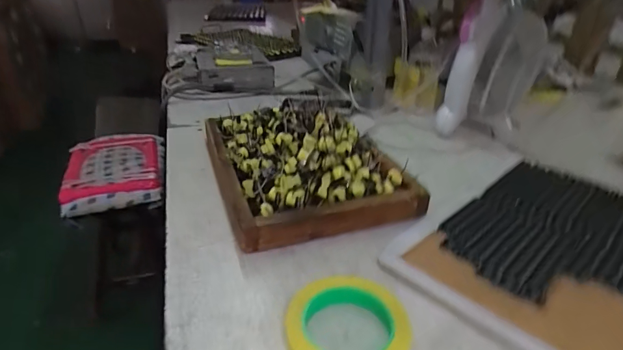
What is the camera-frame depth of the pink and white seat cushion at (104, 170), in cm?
114.5
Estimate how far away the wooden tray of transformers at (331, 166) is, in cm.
58.3
